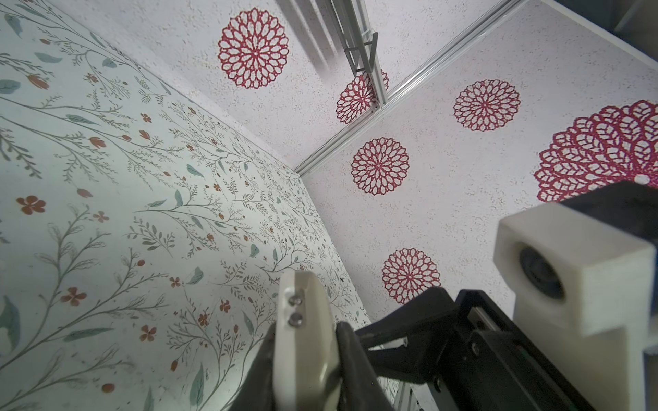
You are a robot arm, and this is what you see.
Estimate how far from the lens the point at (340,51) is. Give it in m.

The camera is 0.641 m from the point at (340,51).

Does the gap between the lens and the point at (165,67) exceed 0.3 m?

Yes.

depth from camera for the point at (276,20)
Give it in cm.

Looks like 51.5 cm.

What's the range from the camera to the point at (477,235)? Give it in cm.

67.3 cm, roughly.

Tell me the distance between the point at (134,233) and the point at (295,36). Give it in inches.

21.2 in

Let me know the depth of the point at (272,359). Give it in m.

The point at (272,359) sits about 0.069 m away.

